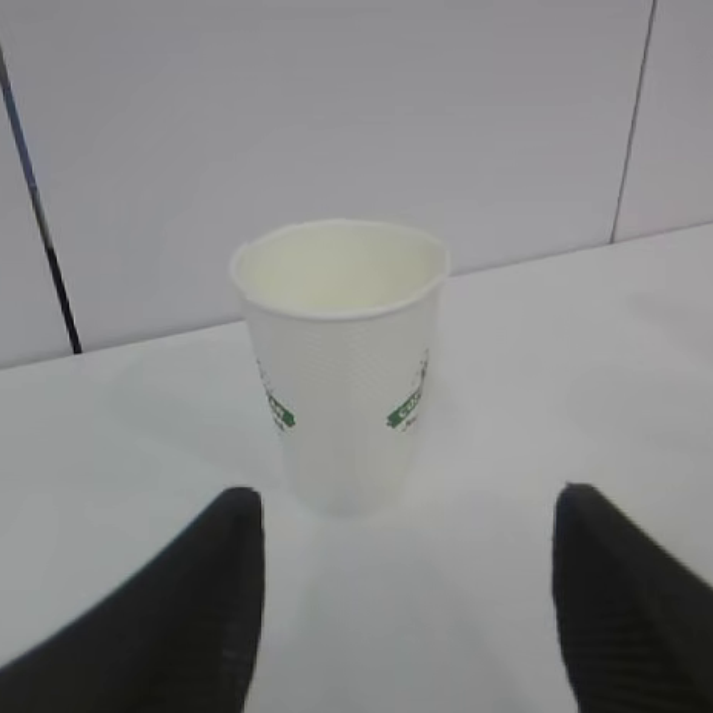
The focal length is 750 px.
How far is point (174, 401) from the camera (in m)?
0.455
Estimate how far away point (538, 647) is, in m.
0.306
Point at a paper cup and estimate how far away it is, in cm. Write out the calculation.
Location: (338, 292)
Opposite edges: (297, 492), (348, 221)
Size in the image = √((348 - 297)² + (492 - 221)²) = 276 px
Physical size ≈ 13.4 cm
Distance = focal length · physical size / size in the image = 750 · 13.4 / 276 = 36.4 cm
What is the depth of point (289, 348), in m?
0.304
